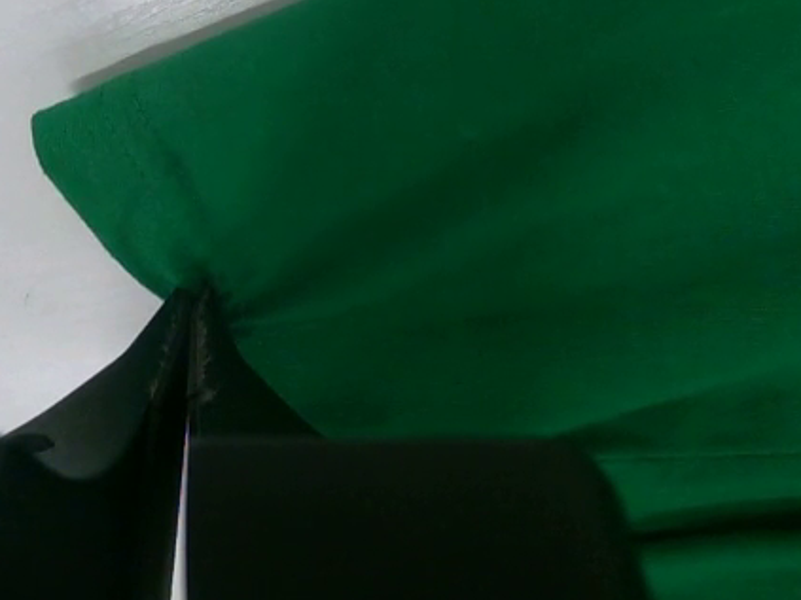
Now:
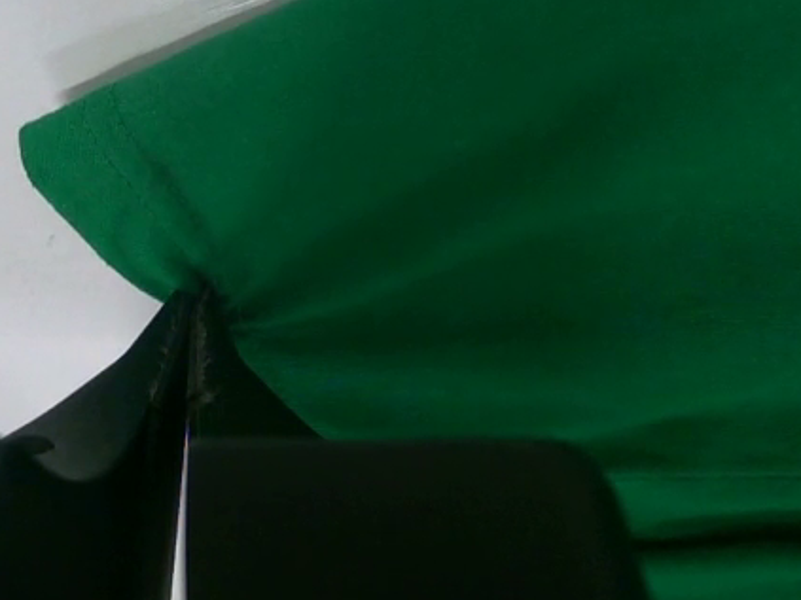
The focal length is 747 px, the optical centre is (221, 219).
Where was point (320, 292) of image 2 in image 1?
moved
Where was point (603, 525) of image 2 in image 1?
on the gripper
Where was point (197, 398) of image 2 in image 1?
on the gripper
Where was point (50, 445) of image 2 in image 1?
on the gripper
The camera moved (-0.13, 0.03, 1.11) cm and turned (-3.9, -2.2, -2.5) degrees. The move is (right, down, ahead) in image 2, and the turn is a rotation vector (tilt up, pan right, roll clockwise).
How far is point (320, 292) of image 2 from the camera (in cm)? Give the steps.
Same point in image 1: it moved, so can't triangulate
Depth by eye ~ 13.2 cm
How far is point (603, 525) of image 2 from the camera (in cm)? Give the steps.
Same point in image 1: it moves with the camera, so can't triangulate
Depth by eye ~ 3.2 cm
